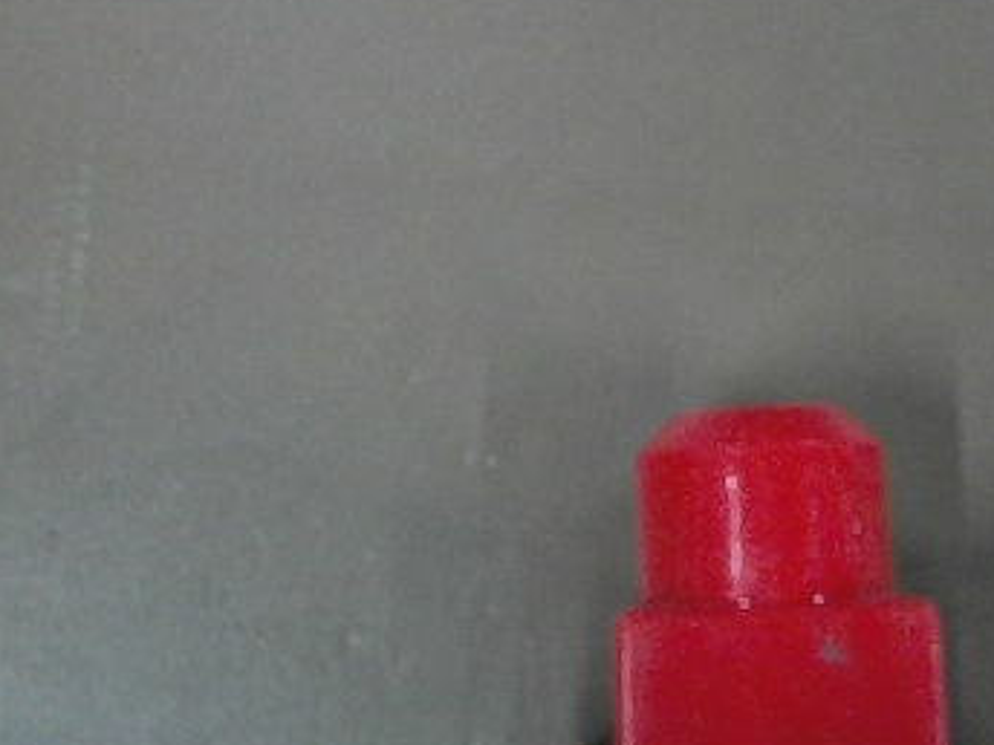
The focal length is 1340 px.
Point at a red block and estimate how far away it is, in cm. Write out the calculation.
Location: (781, 682)
Endpoints: (620, 721), (943, 706)
Span in the image = sqrt((943 - 620)**2 + (721 - 706)**2) = 323 px
Real span ~ 3.1 cm
Distance = focal length * real span / span in the image = 1340 * 3.1 / 323 = 12.9 cm
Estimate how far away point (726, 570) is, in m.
0.135
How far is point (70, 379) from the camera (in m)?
0.164
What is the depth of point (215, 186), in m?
0.167
